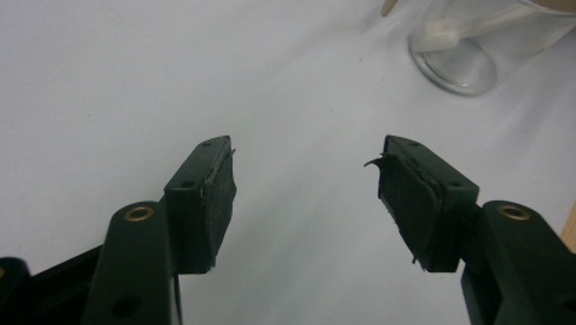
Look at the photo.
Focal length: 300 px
### Is the spot at pixel (198, 183) more than 2 inches from where the picture was taken? (Y/N)
Y.

### How far from the camera would you say the spot at pixel (445, 143) is?
~8.3 inches.

### Which is farther away in this picture, the spot at pixel (345, 126) or the spot at pixel (355, 260)?
The spot at pixel (345, 126).

### Does the spot at pixel (287, 158) sit beyond the 4 inches mark from the camera? (Y/N)
Y.

